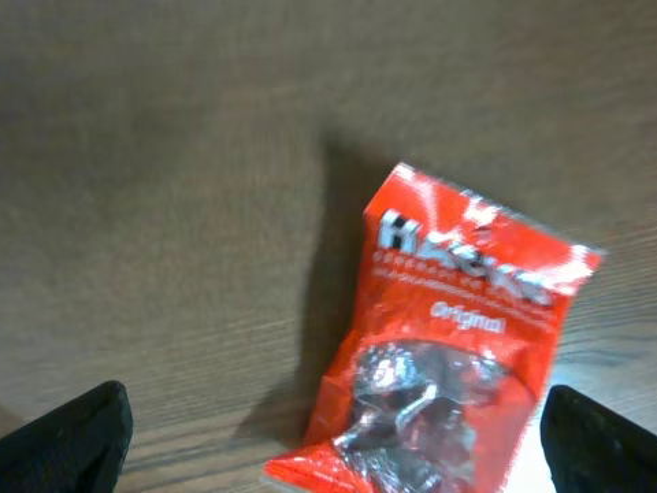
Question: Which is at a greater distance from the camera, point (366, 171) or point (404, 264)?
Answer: Point (366, 171).

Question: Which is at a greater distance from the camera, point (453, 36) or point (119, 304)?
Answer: Point (453, 36).

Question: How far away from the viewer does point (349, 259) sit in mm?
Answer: Around 224 millimeters.

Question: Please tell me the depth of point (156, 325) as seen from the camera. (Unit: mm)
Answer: Around 207 millimeters.

